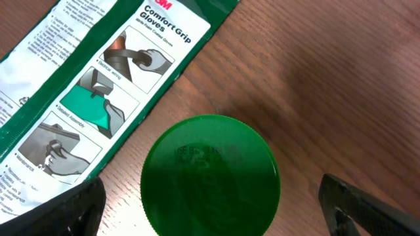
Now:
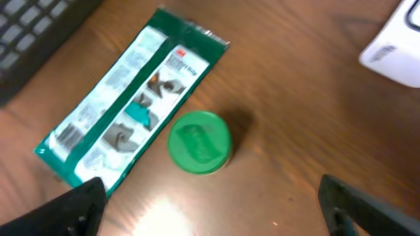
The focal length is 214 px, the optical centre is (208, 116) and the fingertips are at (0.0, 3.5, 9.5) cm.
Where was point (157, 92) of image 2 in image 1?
[123, 70]
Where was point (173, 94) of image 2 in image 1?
[151, 74]
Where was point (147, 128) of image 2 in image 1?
[104, 133]
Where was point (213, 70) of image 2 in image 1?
[218, 35]
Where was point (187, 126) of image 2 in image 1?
[186, 147]
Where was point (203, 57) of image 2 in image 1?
[202, 12]
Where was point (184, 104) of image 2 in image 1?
[170, 91]
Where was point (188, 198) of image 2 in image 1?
out of view
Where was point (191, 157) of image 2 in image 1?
[196, 220]
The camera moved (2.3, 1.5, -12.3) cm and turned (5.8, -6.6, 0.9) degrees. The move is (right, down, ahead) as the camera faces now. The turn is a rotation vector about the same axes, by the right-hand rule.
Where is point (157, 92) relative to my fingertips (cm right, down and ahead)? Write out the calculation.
Same point in image 1: (123, 70)
Lens distortion: small
Corrected for the turn = (123, 70) rotated by (-5.8, 6.6, -0.9) degrees = (151, 95)
Disparity in x = 151 - 157 = -6 px, too small to triangulate
Depth by eye ≈ 31.2 cm
Right of the camera = (x - centre x) * depth / focal length = (157 - 208) * 31.2 / 214 = -7.4 cm
Down from the camera = (y - centre y) * depth / focal length = (92 - 116) * 31.2 / 214 = -3.5 cm
From the fingertips = (right, down, depth) - fingertips = (-7.4, -3.5, 31.2) - (0.0, 3.5, 9.5) = (-7.4, -7.0, 21.7) cm
Between the fingers? no
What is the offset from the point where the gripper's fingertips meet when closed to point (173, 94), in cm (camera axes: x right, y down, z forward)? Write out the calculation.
Same point in image 1: (151, 74)
Lens distortion: small
Corrected for the turn = (151, 74) rotated by (-5.8, 6.6, -0.9) degrees = (177, 98)
Disparity in x = 177 - 173 = 4 px, too small to triangulate
Depth by eye ≈ 31.3 cm
Right of the camera = (x - centre x) * depth / focal length = (173 - 208) * 31.3 / 214 = -5.1 cm
Down from the camera = (y - centre y) * depth / focal length = (94 - 116) * 31.3 / 214 = -3.2 cm
From the fingertips = (right, down, depth) - fingertips = (-5.1, -3.2, 31.3) - (0.0, 3.5, 9.5) = (-5.1, -6.7, 21.8) cm
Between the fingers? no
